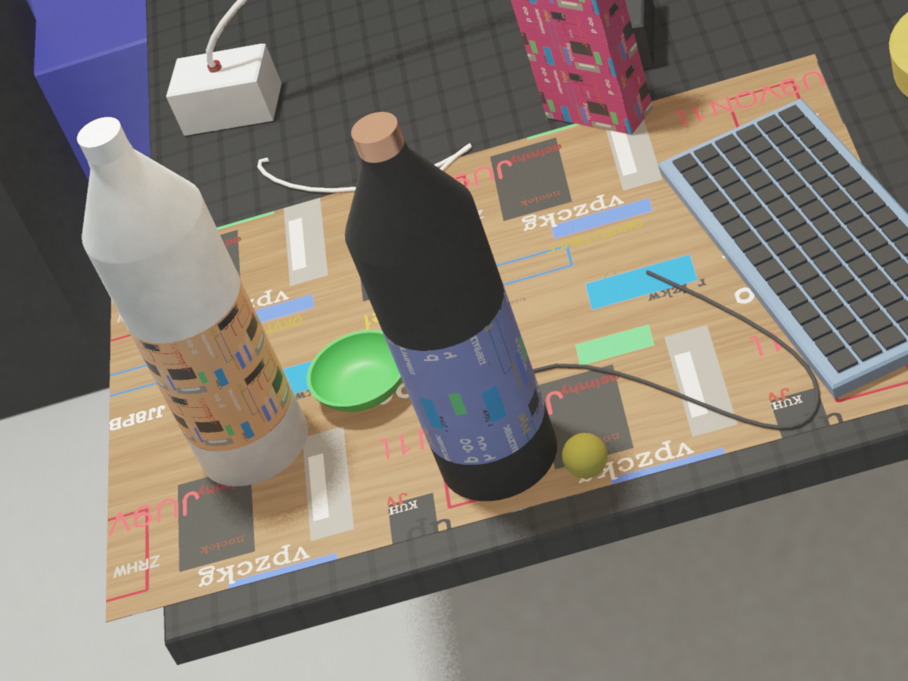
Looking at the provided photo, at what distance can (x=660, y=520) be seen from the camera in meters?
1.42

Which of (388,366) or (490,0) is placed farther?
(490,0)

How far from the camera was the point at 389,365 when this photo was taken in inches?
61.95

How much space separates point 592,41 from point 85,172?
165.3cm

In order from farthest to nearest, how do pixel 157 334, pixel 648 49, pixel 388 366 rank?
pixel 648 49 > pixel 388 366 > pixel 157 334

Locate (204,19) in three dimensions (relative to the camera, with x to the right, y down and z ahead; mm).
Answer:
(-245, -316, 2008)

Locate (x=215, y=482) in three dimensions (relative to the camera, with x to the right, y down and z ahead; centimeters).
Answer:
(-18.0, 10.7, 154.2)

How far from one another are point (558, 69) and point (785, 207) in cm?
24.6

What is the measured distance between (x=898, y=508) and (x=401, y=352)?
1212 millimetres

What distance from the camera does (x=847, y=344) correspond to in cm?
144.8

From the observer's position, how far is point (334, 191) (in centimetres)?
175.2

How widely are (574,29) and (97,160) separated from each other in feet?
1.52

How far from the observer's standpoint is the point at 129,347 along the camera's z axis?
1.68 metres

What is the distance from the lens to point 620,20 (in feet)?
5.39

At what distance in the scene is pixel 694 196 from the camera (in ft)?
5.26

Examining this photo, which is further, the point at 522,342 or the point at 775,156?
the point at 775,156

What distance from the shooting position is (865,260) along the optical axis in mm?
1498
